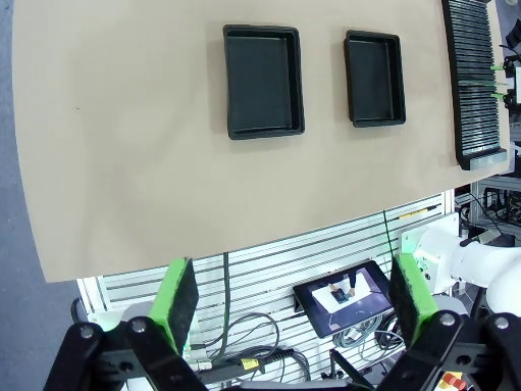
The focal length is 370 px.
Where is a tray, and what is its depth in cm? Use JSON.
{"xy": [264, 71], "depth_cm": 63.8}
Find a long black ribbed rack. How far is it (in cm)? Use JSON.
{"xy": [466, 2], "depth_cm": 84.1}
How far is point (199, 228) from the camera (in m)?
0.602
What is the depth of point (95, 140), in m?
0.519
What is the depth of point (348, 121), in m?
0.722
